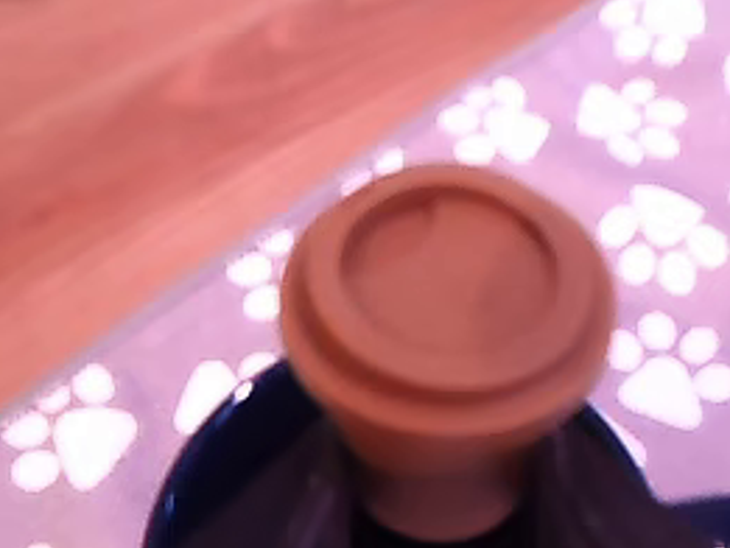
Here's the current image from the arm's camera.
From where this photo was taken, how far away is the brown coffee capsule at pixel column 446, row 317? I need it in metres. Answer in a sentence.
The depth of the brown coffee capsule at pixel column 446, row 317 is 0.108 meters.

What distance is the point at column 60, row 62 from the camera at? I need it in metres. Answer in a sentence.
Along the camera's viewing axis, the point at column 60, row 62 is 0.386 meters out.

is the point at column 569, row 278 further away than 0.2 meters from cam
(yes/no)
no

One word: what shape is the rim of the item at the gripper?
Round

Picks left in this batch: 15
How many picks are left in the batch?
15 picks

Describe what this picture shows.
A brown, round-topped object sits at a dark gripper above a pinkish-purple cloth with white paw prints, next to a wood-look surface.

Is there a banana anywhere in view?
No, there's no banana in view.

